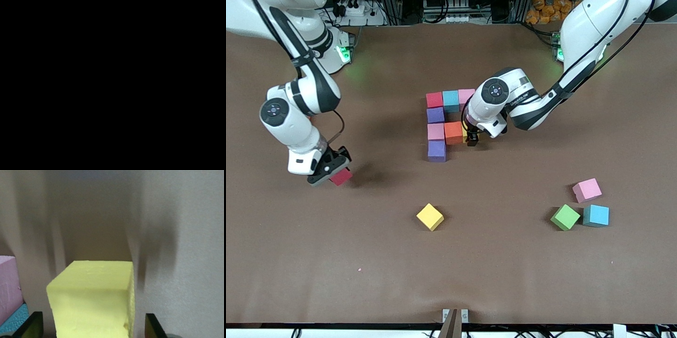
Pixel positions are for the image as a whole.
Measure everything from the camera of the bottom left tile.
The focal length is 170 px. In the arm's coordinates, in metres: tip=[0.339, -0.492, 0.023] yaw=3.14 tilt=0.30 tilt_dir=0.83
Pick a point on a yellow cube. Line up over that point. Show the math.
Yellow cube: pixel (92, 306)
Where the gripper would land: (94, 322)
Error right in the image ≈ 0.008 m
Error up in the image ≈ 0.037 m
Image right, in the arm's axes = (cos(yaw), sin(yaw)) = (cos(3.14), sin(3.14)) = (-1.000, 0.002)
Image up, in the arm's axes = (-sin(yaw), cos(yaw)) = (-0.002, -1.000)
Move = error right * image right + error up * image up = 0.008 * (-1.000, 0.002) + 0.037 * (-0.002, -1.000) = (-0.008, -0.037) m
Target = tip + move = (0.339, -0.492) + (-0.008, -0.037) = (0.331, -0.529) m
Length of the move = sqrt((-0.008)^2 + (-0.037)^2) = 0.038 m
Already lined up (within 0.02 m)? 0.038 >= 0.02, so no
